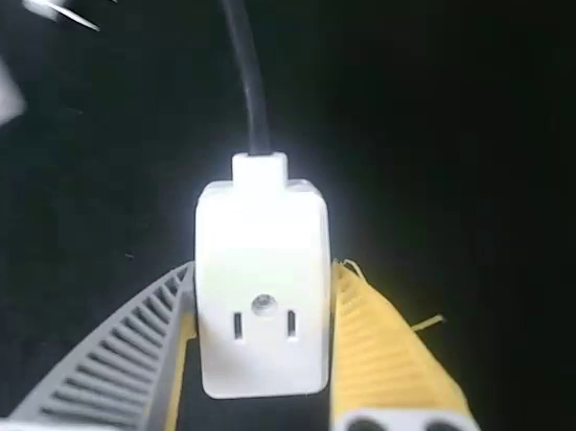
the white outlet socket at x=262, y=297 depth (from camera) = 11.8 centimetres
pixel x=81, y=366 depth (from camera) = 8.7 centimetres
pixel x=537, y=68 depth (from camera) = 18.4 centimetres
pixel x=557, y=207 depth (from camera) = 19.2 centimetres
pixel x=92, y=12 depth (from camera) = 17.4 centimetres
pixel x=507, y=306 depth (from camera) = 19.6 centimetres
